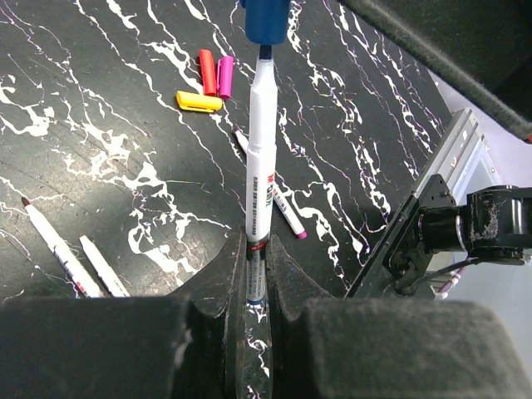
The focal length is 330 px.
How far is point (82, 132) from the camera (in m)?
0.25
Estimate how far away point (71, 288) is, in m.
0.23
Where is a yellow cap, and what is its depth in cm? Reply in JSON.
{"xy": [189, 101], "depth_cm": 28.7}
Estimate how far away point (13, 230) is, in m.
0.21
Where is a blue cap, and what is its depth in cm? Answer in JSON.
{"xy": [267, 16], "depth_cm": 7.8}
